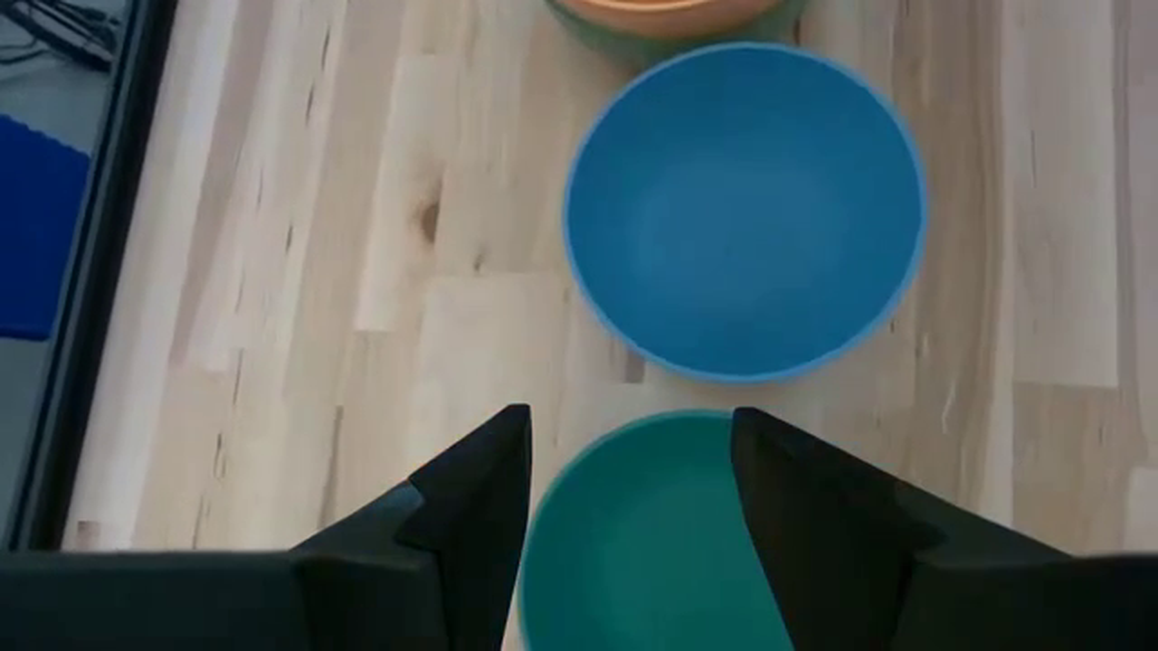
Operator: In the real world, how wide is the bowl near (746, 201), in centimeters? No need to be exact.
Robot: 15 centimeters
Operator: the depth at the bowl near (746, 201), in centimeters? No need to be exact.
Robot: 31 centimeters
